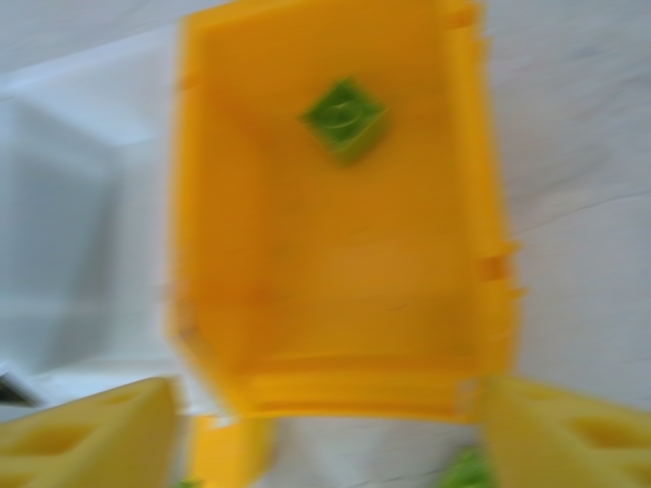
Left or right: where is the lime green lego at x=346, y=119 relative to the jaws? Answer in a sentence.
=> Aligning the TCP with the lime green lego at x=346, y=119 requires a shift to the right.
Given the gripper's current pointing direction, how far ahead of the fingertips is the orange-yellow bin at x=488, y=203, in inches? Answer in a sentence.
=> The forward distance from the fingertips along the tool axis to the orange-yellow bin at x=488, y=203 is 2.1 inches.
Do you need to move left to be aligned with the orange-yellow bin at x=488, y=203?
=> No.
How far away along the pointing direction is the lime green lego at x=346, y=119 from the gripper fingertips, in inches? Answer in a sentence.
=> Along the tool axis, the lime green lego at x=346, y=119 sits beyond the tool tip by 6.1 inches.
